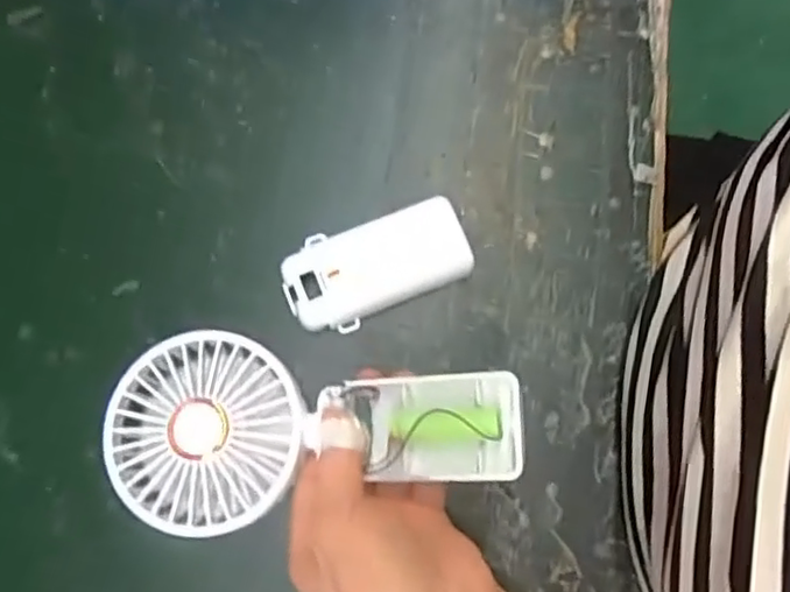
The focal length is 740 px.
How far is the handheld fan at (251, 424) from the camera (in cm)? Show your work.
Edge pixels: (102, 432), (523, 432)
Physical size ≈ 18.6 cm
Size in pixels = 523 - 102 = 421 px
Distance from the camera = focal length * physical size / size in pixels = 740 * 18.6 / 421 = 32.7 cm
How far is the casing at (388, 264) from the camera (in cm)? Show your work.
Edge pixels: (287, 302), (464, 231)
Physical size ≈ 9.6 cm
Size in pixels = sqrt((464 - 287)^2 + (302 - 231)^2) = 191 px
Distance from the camera = focal length * physical size / size in pixels = 740 * 9.6 / 191 = 37.2 cm
